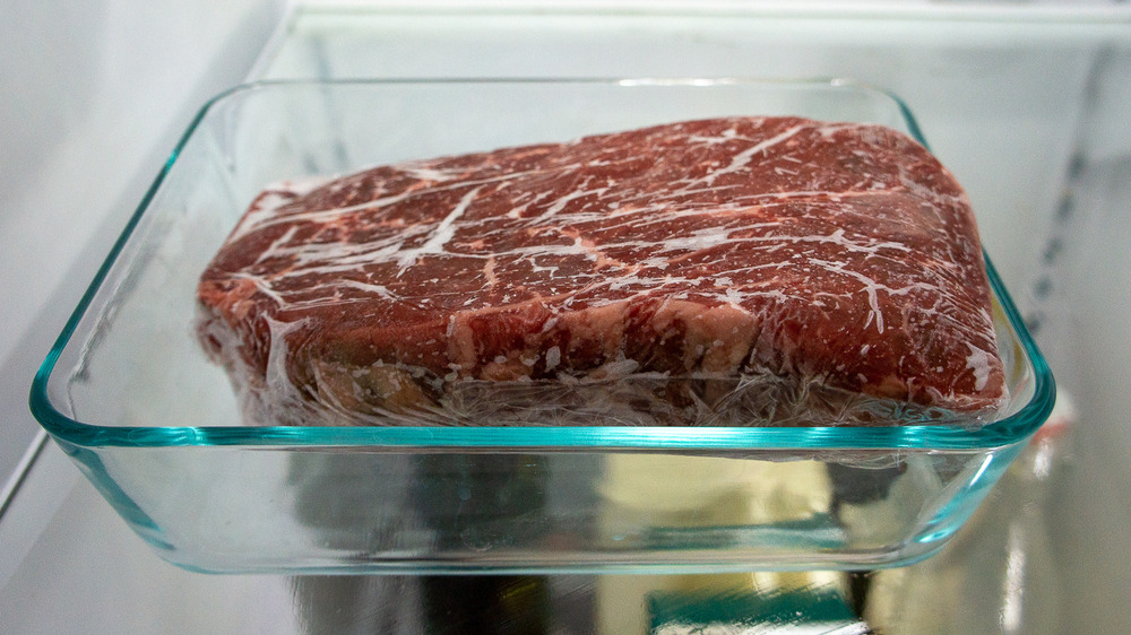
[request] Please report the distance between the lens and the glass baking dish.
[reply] 0.249 metres
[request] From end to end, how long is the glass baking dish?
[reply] 0.200 metres
